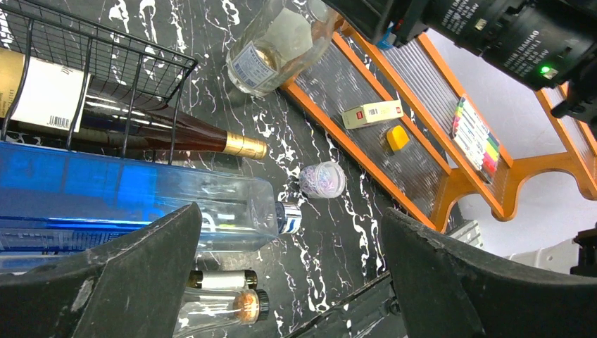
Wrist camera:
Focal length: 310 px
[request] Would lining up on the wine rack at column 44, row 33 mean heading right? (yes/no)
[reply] no
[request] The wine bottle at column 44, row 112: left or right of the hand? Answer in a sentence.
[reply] Relative to my fingers, the wine bottle at column 44, row 112 is on my left.
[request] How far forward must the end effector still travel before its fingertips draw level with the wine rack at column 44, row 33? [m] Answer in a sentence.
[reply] The remaining forward travel before the fingers are even with the wine rack at column 44, row 33 is 0.263 metres.
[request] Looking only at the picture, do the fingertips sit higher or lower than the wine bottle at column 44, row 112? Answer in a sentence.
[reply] The fingertips are lower in the picture.
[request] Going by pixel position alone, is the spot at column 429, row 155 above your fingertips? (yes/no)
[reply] Yes.
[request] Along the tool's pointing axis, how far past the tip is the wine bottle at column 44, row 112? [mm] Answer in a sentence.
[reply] For the fingertips to be even with the wine bottle at column 44, row 112, the arm must advance 135 millimetres.
